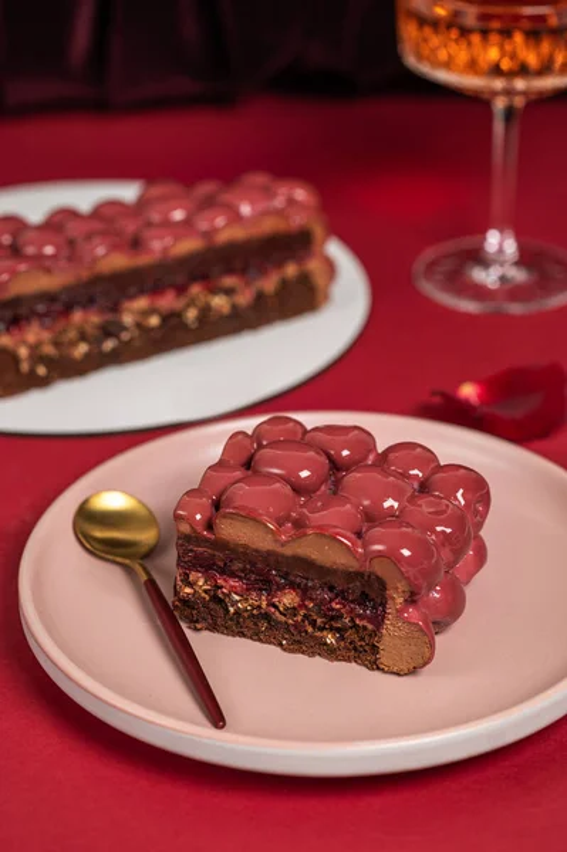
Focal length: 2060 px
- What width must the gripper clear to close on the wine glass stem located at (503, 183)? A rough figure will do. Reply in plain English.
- A gripper closing on the wine glass stem located at (503, 183) needs an opening of about 1 cm.
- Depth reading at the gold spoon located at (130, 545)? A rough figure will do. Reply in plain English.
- Along the camera's viewing axis, the gold spoon located at (130, 545) is 73 cm out.
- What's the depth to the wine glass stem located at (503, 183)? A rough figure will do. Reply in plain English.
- Seen from the camera, the wine glass stem located at (503, 183) lies at a depth of 98 cm.
